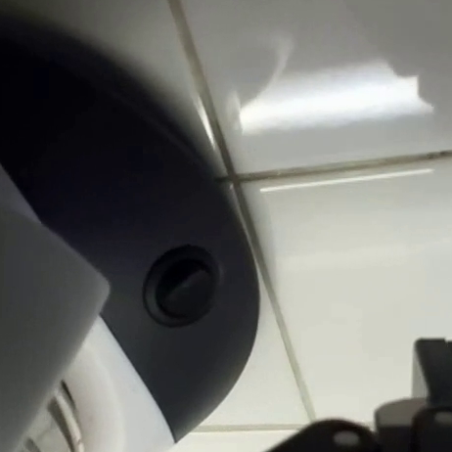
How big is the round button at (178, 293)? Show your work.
True size ~ 2.4 cm
Edges: (168, 326), (193, 246)
Size in pixels = sqrt((193 - 168)**2 + (326 - 246)**2) = 84 px
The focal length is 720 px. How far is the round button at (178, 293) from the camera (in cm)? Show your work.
Depth = focal length * true size / size in pixels = 720 * 2.4 / 84 = 20.6 cm
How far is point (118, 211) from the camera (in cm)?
18.8
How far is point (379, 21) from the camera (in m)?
0.18
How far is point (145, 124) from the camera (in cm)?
19.1
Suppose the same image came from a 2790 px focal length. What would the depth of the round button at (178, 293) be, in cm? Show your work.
Depth = focal length * true size / size in pixels = 2790 * 2.4 / 84 = 79.7 cm
